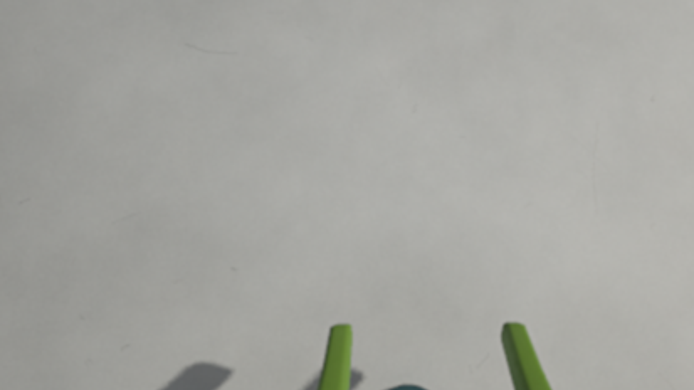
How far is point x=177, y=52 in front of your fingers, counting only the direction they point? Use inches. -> 3.8 inches.
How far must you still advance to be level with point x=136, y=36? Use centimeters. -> 10.2 centimeters.
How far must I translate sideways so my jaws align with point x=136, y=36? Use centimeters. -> 10.9 centimeters to the left.
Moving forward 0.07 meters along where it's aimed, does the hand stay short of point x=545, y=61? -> Yes.
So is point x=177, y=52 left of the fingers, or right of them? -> Left.
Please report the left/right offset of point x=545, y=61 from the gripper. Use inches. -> 2.2 inches to the right.
